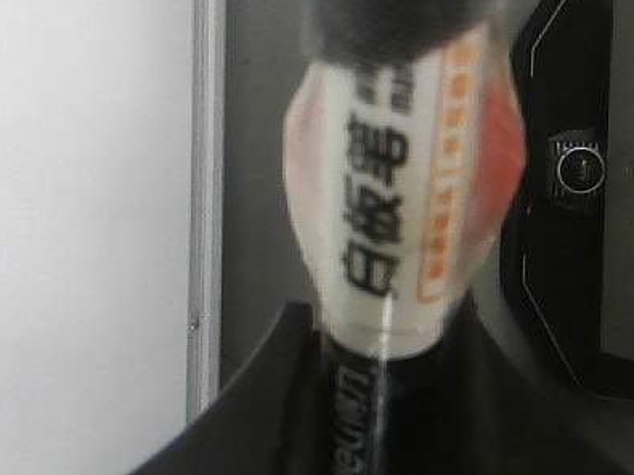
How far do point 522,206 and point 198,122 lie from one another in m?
0.635

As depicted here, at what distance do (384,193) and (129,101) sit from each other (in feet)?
0.871

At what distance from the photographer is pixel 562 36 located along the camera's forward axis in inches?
34.02

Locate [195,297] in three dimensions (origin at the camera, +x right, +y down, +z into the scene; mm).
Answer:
(-54, 27, 363)

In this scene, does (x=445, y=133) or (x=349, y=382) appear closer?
(x=445, y=133)

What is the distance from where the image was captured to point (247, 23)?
1022 millimetres

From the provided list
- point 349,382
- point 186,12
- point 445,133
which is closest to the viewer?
point 445,133

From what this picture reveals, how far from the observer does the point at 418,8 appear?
0.067 m

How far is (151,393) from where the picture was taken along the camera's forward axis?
1.148ft

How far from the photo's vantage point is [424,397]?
100 millimetres

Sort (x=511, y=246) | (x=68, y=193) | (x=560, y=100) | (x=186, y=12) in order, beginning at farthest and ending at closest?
(x=511, y=246), (x=560, y=100), (x=186, y=12), (x=68, y=193)

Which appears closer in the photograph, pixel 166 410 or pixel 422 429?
pixel 422 429

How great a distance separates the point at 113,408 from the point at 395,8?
0.971ft

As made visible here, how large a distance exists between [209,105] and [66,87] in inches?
2.69

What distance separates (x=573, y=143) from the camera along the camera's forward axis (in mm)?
830

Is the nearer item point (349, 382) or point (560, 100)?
point (349, 382)

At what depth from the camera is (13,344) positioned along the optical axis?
0.300 m

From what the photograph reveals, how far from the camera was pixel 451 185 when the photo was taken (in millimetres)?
81

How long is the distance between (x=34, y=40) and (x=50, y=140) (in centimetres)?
3.7

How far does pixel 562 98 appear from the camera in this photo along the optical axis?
86.5 centimetres

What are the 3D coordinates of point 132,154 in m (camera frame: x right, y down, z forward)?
(-0.076, -0.034, 0.331)

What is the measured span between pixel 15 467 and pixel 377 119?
0.899ft

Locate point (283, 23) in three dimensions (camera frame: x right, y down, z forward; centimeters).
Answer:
(-4.4, -27.9, 101.6)
